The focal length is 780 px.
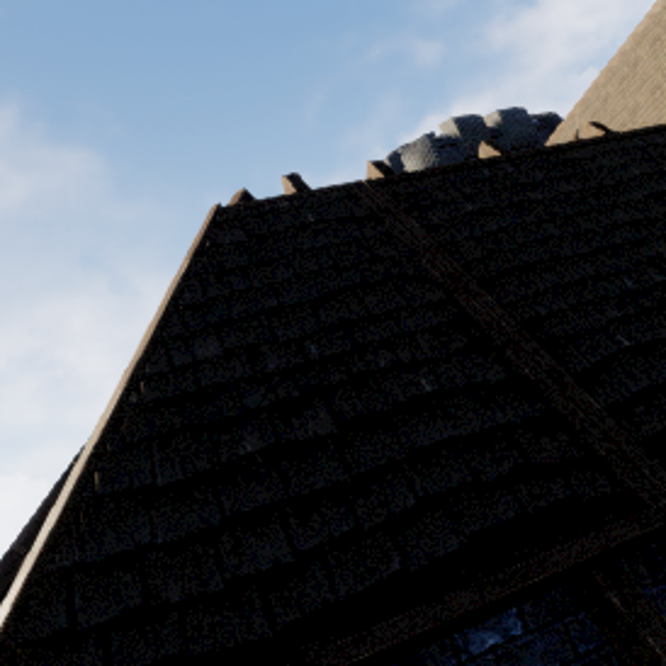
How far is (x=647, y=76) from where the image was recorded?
814 inches

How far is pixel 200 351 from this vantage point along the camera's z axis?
502 centimetres

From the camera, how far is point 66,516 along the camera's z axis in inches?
160

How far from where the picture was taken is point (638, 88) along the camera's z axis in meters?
21.2

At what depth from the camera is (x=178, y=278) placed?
558 centimetres
